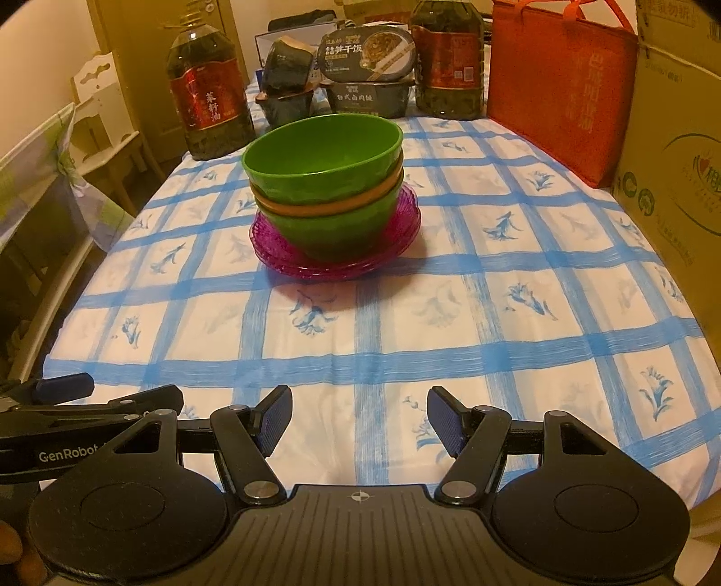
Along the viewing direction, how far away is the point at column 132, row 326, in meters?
0.337 m.
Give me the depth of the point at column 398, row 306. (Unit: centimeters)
31.7 cm, roughly.
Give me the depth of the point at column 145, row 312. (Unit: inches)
Looks like 13.7 in.
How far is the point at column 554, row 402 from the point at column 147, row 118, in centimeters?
Just about 246.7 cm.
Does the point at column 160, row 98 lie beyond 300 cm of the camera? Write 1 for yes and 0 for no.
0
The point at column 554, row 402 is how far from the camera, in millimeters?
Estimated at 237 mm.
